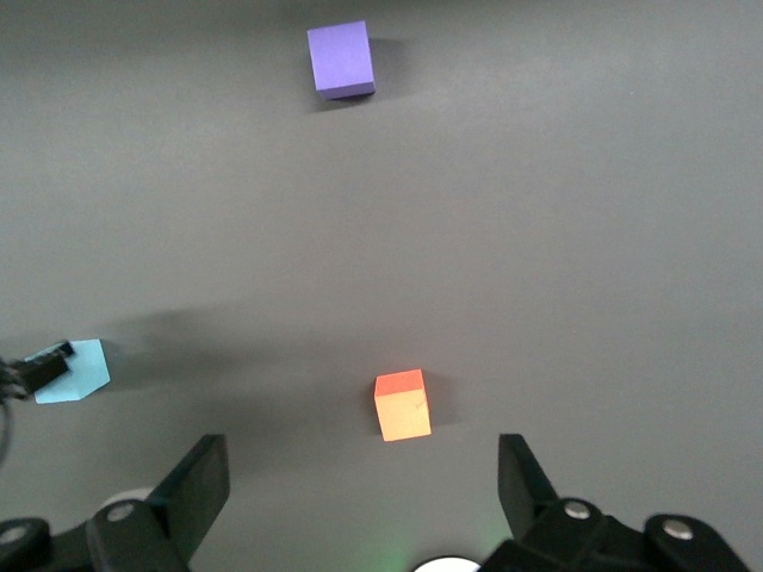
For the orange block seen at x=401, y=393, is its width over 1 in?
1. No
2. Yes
2.
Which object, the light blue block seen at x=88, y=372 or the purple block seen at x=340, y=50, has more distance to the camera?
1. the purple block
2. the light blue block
2.
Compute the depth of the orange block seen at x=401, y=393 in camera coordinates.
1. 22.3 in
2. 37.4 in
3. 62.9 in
1.
